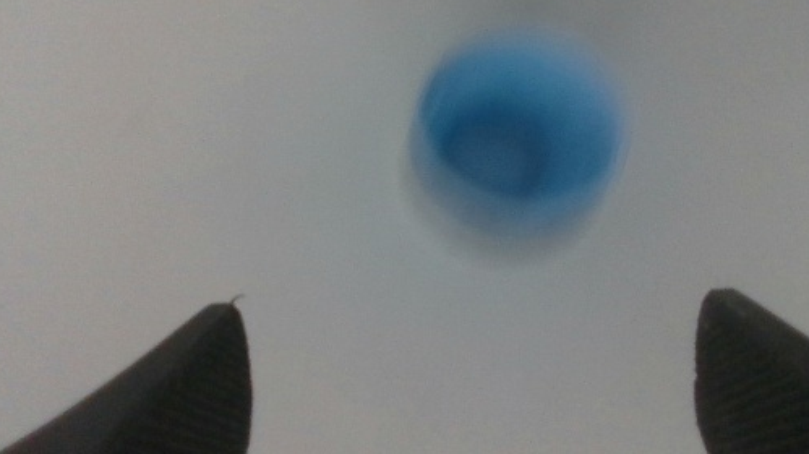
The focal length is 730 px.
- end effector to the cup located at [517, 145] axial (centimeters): 20.6
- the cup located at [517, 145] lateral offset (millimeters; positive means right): 27
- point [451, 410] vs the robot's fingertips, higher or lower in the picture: lower
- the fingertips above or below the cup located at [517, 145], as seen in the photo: below
